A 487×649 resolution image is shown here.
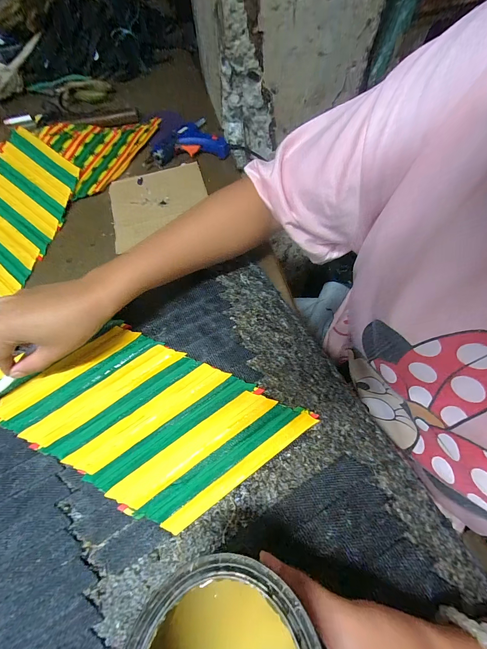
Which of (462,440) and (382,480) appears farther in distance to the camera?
(382,480)

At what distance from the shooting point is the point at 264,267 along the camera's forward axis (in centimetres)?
35.9

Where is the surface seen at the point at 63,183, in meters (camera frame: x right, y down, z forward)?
(-0.300, -0.235, 0.437)

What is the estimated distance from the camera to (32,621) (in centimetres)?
21.7

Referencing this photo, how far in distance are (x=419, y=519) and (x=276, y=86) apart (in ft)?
1.790

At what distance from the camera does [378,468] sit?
0.836ft

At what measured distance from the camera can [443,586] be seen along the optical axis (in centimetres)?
21.7

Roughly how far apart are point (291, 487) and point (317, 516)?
30mm

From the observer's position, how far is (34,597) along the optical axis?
224 mm

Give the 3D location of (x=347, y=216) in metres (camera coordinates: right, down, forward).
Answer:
(0.100, -0.104, 0.251)

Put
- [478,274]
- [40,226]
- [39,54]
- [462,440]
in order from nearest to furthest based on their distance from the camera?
[478,274]
[462,440]
[40,226]
[39,54]

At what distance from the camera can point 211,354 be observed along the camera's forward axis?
0.994ft

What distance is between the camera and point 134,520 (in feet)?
0.790

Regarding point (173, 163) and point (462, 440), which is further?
point (173, 163)

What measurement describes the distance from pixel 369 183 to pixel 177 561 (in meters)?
0.362

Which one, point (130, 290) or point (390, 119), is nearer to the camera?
point (390, 119)

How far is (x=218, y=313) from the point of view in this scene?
0.326 metres

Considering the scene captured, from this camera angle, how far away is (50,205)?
0.426m

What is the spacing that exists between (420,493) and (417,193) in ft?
0.875

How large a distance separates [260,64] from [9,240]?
1.458 feet

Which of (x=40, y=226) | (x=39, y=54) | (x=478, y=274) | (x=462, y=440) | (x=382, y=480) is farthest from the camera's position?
(x=39, y=54)

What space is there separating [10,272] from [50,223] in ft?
0.317

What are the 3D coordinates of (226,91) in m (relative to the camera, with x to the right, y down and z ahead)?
(-0.028, -0.372, 0.419)
